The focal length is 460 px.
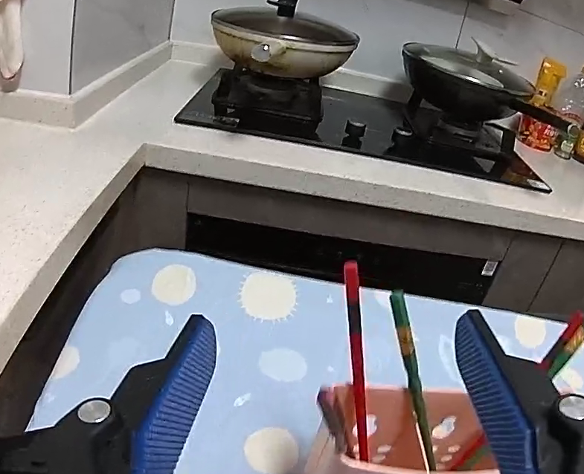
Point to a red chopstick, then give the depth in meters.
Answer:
(355, 355), 0.255 meters

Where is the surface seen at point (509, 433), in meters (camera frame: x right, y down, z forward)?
(0.042, 0.040, 0.078)

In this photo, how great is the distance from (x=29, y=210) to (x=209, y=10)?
2.855 ft

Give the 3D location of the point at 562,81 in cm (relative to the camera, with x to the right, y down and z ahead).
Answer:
(82.2, -46.6, 115.9)

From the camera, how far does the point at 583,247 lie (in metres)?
0.800

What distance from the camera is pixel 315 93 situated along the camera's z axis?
97.8 centimetres

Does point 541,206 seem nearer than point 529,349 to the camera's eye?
No

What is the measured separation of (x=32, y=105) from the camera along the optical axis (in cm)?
66.7

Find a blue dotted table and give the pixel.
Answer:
(258, 310)

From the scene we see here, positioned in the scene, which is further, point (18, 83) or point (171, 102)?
point (171, 102)

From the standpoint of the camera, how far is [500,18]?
109.0 cm

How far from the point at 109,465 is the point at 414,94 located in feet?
3.687

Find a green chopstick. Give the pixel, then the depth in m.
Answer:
(411,370), 0.258 m

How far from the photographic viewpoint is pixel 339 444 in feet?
0.742

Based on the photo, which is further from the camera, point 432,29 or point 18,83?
point 432,29

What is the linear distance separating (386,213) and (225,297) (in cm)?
36.6

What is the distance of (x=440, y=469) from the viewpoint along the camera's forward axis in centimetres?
31.4

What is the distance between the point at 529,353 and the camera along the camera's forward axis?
51.9 centimetres

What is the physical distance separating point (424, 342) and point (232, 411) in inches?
9.54

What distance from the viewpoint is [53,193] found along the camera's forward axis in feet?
1.735
